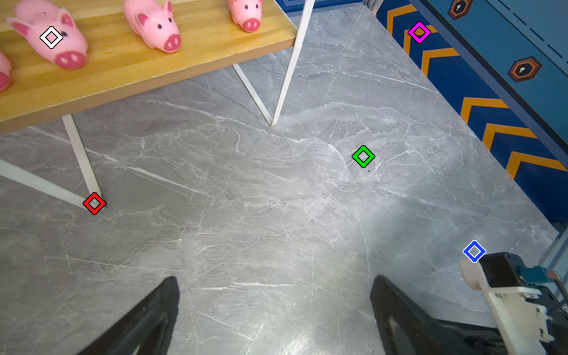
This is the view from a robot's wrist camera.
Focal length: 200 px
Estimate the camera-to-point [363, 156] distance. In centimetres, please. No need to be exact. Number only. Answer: 39
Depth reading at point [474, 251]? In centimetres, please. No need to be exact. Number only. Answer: 36
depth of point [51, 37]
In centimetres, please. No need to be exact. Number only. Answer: 14
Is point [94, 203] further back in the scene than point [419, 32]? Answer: no
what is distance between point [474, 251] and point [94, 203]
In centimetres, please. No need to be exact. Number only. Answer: 61
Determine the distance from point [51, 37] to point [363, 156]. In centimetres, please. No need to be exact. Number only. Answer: 42
